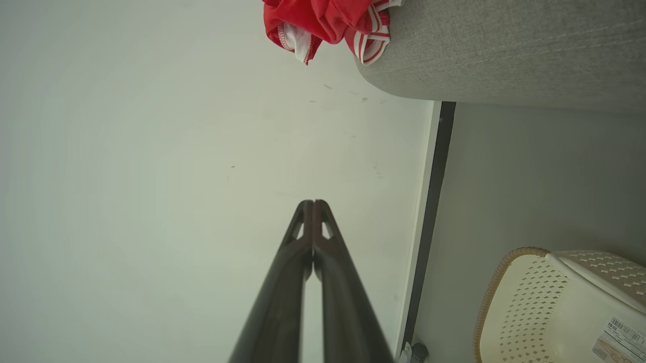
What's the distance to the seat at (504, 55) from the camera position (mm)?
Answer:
It's about 161 mm away.
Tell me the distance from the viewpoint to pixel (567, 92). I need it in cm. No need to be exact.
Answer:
Roughly 16 cm from the viewpoint.
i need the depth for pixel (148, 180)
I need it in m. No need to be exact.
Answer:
Roughly 0.60 m.
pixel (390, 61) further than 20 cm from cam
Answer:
yes
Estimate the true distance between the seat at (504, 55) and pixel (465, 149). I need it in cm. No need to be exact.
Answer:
53 cm or so.
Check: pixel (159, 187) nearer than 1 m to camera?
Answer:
yes
